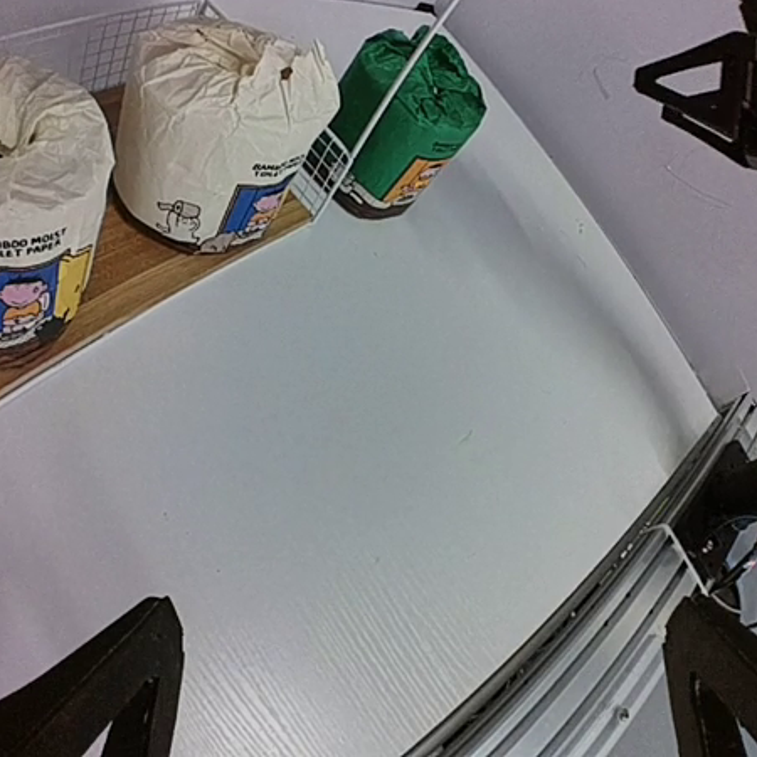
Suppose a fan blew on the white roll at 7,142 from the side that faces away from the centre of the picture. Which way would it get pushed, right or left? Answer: right
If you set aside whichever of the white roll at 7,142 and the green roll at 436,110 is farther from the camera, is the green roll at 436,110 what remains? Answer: no
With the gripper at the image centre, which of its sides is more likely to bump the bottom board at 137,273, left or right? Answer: left
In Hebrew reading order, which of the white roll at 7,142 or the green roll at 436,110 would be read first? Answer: the green roll
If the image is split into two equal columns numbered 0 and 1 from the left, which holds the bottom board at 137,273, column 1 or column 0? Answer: column 0
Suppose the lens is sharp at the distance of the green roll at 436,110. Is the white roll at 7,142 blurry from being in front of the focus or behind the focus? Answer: in front of the focus
